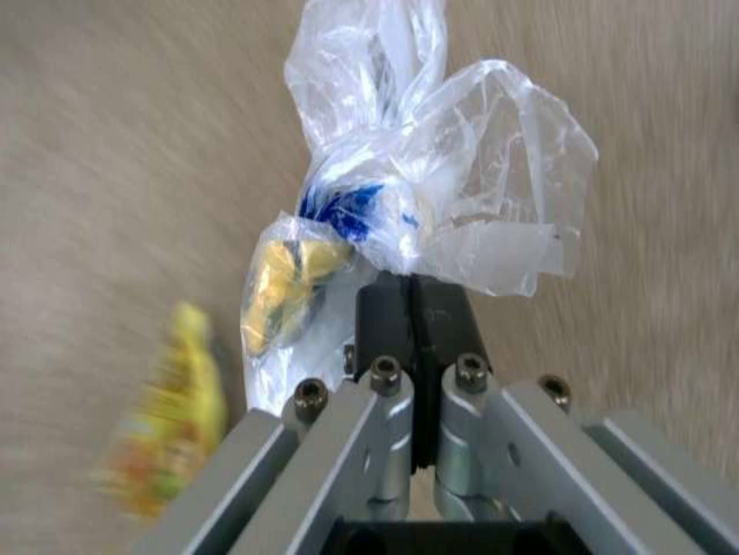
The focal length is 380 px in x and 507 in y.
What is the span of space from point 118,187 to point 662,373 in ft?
1.24

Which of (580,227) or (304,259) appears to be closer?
(304,259)

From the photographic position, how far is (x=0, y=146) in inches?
13.01

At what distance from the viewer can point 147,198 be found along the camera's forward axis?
28.1 cm

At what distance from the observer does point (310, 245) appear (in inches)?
5.46

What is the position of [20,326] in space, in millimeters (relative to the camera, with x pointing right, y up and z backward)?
(-256, -25, -271)

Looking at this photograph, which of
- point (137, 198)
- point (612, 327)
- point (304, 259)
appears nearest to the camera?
point (304, 259)

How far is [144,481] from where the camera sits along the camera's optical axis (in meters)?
0.22

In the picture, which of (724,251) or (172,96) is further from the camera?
(172,96)

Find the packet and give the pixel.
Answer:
[416,200]

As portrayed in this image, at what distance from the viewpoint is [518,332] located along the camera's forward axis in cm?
21.1

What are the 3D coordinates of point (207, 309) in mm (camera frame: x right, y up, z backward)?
(-107, -14, -244)

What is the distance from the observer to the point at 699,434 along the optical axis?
189mm

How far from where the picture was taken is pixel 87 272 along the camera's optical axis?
0.896 ft

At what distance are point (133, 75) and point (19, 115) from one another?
11.5 centimetres

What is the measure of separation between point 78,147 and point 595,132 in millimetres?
399

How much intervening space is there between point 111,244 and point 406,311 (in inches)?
10.20

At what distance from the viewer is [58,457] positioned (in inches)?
9.23
